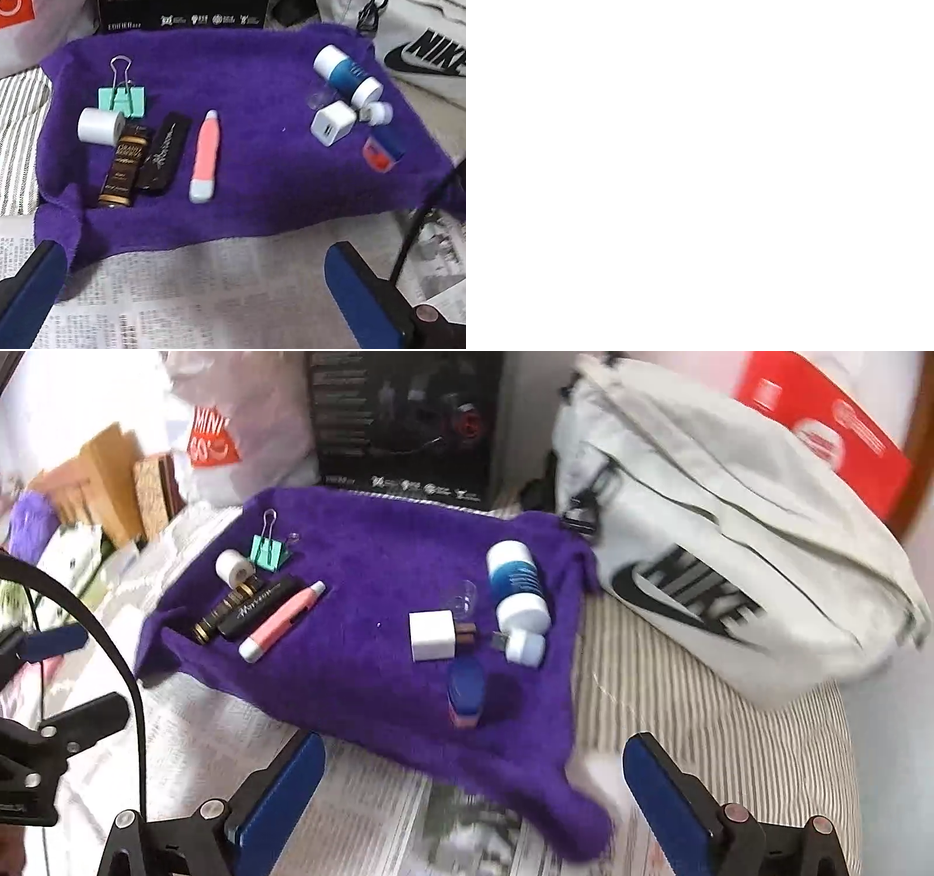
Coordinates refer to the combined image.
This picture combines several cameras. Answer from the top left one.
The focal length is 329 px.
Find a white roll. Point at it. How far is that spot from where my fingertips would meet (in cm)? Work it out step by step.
Where the fingertips would meet: pixel (196, 239), depth ≈ 13.1 cm
White roll: pixel (98, 126), depth ≈ 24.8 cm
Ahead = object depth - fingertip depth = 24.8 - 13.1 = 11.7 cm
Right of the fingertips ≈ -7.6 cm
Down from the fingertips ≈ -5.6 cm
Straight-line distance = sqrt(ahead^2 + right^2 + down^2) = sqrt(11.7^2 + (-7.6)^2 + (-5.6)^2) = 15.0 cm
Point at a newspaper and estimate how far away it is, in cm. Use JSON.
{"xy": [159, 343], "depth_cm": 17.7}
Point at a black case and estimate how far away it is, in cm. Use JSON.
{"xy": [167, 153], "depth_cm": 25.2}
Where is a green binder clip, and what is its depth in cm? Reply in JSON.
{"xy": [121, 99], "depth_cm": 28.2}
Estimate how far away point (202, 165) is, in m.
0.245
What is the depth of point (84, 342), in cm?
17.3
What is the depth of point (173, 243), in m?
0.213
